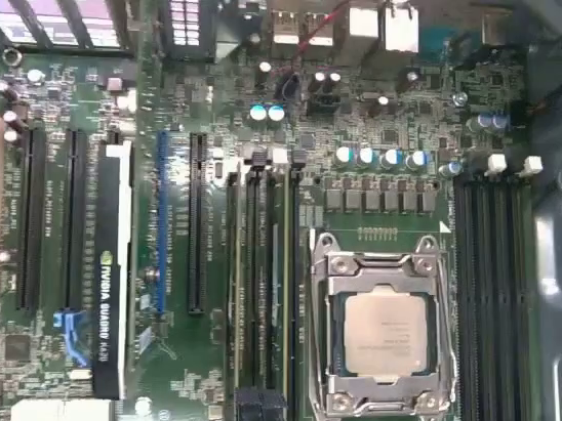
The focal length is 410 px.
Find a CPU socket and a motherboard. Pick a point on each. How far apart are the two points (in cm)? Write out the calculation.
CPU socket: at (380, 337), depth: about 20.5 cm
Motherboard: at (198, 194), depth: about 20.8 cm
Offset in the image plane: about 11.8 cm
Depth offset = 20.8 - 20.5 = 0.3 cm
Total distance = sqrt(offset in the image plane^2 + depth offset^2) = sqrt(11.8^2 + 0.3^2) = 11.8 cm
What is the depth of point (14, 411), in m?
0.185
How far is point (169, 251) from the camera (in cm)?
20.7
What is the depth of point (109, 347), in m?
0.134
